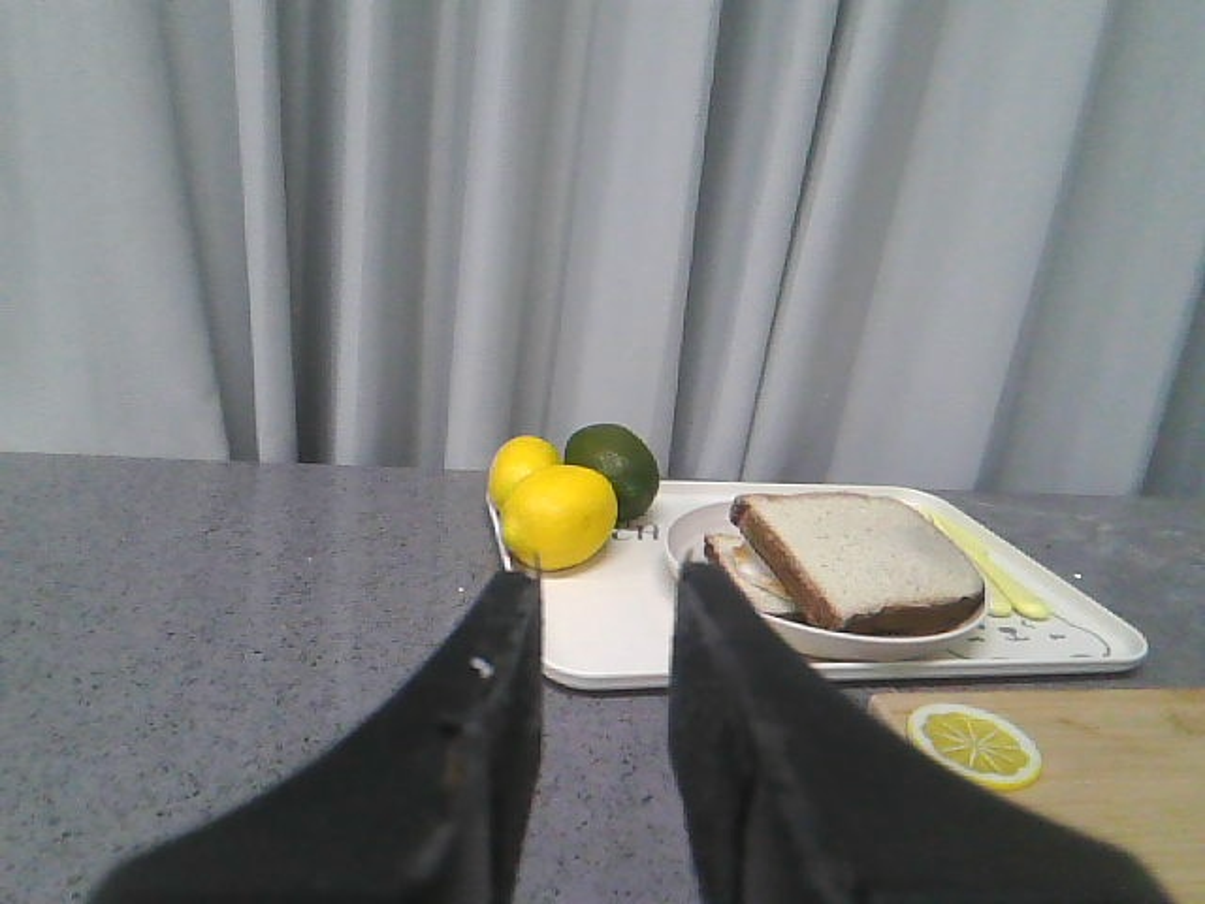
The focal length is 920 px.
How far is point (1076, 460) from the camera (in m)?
0.873
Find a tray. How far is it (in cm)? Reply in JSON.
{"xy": [609, 607], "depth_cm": 55.2}
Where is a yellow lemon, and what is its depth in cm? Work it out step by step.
Position in the image: (558, 516)
Edges: (501, 517), (614, 517)
Apparent size = 614 − 501 = 113 px
Real size ≈ 7.3 cm
Distance = focal length × real size ÷ apparent size = 920 × 7.3 ÷ 113 = 59.4 cm
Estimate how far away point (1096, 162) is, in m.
0.781
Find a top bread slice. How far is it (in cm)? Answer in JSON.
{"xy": [863, 565], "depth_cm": 53.8}
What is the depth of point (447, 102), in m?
0.689
